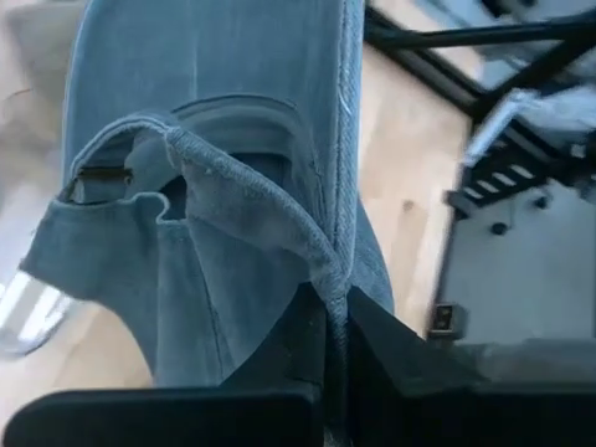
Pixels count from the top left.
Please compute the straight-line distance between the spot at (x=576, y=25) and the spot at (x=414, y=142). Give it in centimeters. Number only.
27.6
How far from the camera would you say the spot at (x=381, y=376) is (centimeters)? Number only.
6.4
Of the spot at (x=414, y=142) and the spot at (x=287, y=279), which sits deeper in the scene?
spot at (x=414, y=142)
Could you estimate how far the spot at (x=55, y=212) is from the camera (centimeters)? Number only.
17.2
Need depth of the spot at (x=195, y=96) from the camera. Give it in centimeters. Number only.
17.1
